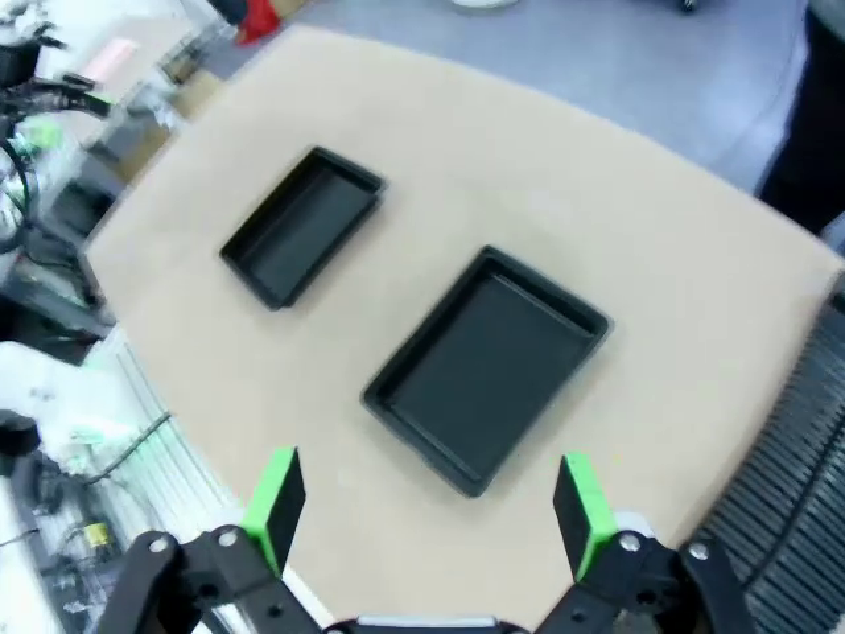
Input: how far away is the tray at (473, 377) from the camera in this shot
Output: I'd estimate 16.7 inches.
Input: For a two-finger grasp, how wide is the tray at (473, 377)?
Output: Roughly 5.2 inches.
